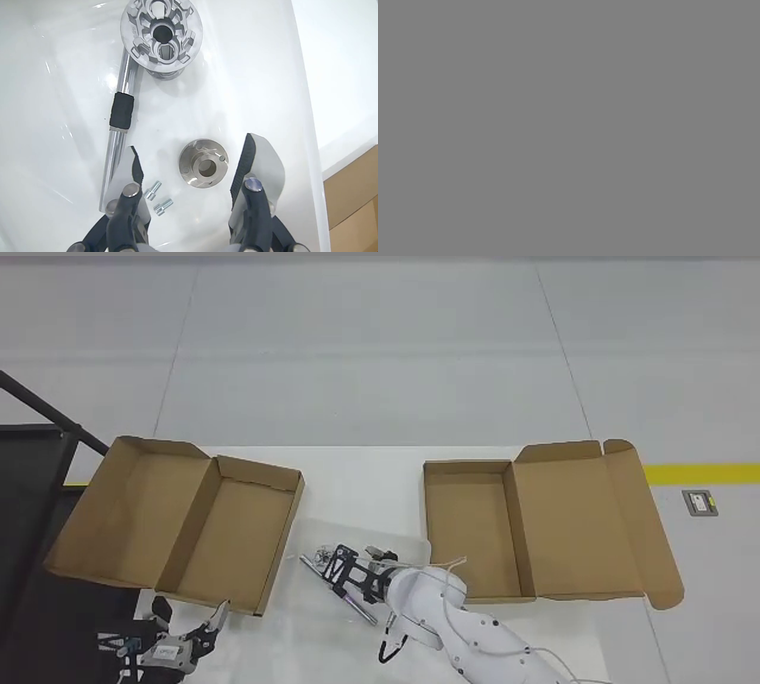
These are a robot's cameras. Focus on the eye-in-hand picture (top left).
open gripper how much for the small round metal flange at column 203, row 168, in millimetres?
56 millimetres

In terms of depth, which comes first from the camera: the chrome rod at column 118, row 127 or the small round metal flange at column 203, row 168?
the chrome rod

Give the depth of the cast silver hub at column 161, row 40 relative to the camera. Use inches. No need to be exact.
5 inches

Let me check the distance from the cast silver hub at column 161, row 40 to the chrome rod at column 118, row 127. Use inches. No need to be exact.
4 inches

